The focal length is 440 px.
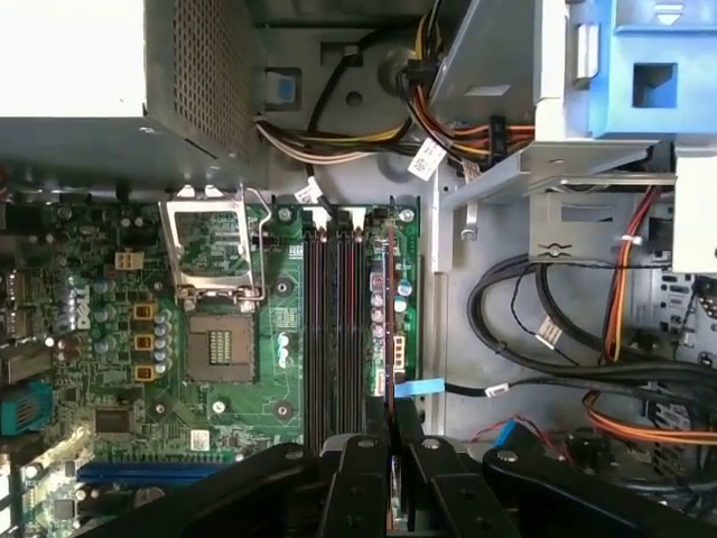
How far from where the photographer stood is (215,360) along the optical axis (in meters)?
0.265

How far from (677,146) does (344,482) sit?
11.9 centimetres

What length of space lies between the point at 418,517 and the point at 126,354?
22.5 cm

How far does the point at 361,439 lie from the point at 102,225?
0.223m

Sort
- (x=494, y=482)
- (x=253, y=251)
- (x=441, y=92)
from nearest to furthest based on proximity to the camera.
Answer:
(x=494, y=482), (x=441, y=92), (x=253, y=251)

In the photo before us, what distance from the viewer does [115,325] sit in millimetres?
265

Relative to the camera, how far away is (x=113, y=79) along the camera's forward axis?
0.388 ft

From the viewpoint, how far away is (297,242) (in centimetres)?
26.2

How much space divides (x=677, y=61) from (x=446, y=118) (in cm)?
14.0

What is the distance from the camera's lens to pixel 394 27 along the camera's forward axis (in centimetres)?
26.1

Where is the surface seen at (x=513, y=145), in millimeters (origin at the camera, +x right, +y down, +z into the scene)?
(84, -70, 241)

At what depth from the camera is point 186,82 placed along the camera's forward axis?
0.146 meters

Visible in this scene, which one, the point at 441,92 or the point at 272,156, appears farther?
the point at 272,156

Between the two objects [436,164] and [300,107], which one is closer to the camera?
[436,164]

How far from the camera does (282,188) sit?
270mm

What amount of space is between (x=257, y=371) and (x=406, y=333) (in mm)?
92

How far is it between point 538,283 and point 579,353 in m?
0.060

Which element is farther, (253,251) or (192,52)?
(253,251)

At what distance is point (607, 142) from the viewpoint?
0.381ft

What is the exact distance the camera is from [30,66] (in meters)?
0.119

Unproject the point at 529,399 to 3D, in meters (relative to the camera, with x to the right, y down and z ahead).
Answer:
(0.109, 0.080, 0.282)

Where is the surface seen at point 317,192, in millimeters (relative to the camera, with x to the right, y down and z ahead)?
(-25, -48, 260)

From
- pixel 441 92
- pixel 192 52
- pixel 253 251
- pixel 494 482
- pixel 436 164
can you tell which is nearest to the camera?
pixel 494 482
